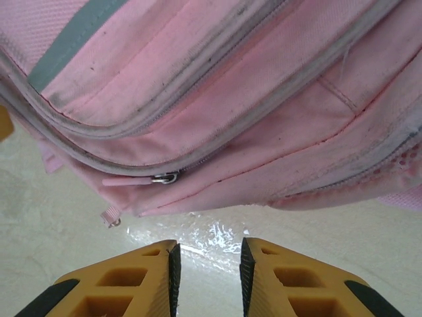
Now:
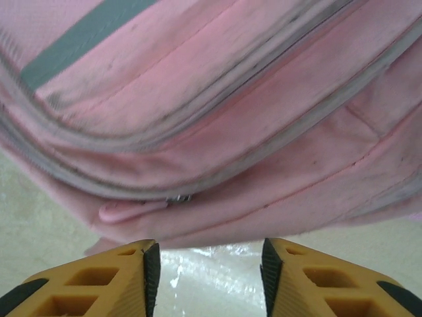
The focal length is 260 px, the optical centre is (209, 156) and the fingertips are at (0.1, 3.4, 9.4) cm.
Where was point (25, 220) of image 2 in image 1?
[14, 218]
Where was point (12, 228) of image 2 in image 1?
[3, 226]
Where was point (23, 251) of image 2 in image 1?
[14, 250]
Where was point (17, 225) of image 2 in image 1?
[7, 224]
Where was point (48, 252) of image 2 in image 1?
[38, 251]
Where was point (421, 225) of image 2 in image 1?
out of view
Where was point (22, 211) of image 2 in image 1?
[11, 209]
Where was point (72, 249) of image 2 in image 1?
[62, 247]
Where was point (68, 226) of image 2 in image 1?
[56, 224]
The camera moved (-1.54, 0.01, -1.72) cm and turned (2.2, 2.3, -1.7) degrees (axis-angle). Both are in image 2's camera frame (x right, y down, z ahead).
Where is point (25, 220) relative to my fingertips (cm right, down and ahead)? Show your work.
In image 1: (14, 218)
Lens distortion: small
Without the rotation = (14, 218) rotated by (-2.2, -2.3, 1.7) degrees = (-7, 225)
Shift in x = -7 - 25 = -32 px
Pixels from centre = -7 - 209 = -216 px
Depth = (focal length * move right - pixels from centre * move ahead) / shift = (260 * (-1.54) - (-216) * (-1.72)) / (-32) = (-400.4 - 371.52) / (-32) = -771.92 / (-32) = 24.1 cm
Right of the camera = (x - centre x) * depth / focal length = (25 - 209) * 24.1 / 260 = -17.1 cm
Down from the camera = (y - centre y) * depth / focal length = (220 - 156) * 24.1 / 260 = 5.9 cm
Offset = (right, down, depth) - fingertips = (-17.1, 5.9, 24.1) - (0.1, 3.4, 9.4) = (-17.2, 2.5, 14.7) cm
Between the fingers? no
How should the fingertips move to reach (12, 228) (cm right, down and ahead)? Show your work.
In image 1: (3, 226)
Lens distortion: small
Without the rotation = (3, 226) rotated by (-2.2, -2.3, 1.7) degrees = (-19, 233)
Shift in x = -19 - 12 = -31 px
Pixels from centre = -19 - 209 = -228 px
Depth = (focal length * move right - pixels from centre * move ahead) / shift = (260 * (-1.54) - (-228) * (-1.72)) / (-31) = (-400.4 - 392.16) / (-31) = -792.56 / (-31) = 25.6 cm
Right of the camera: about -19.6 cm
Down from the camera: about 7.0 cm
Offset = (right, down, depth) - fingertips = (-19.6, 7.0, 25.6) - (0.1, 3.4, 9.4) = (-19.7, 3.6, 16.2) cm
Between the fingers? no
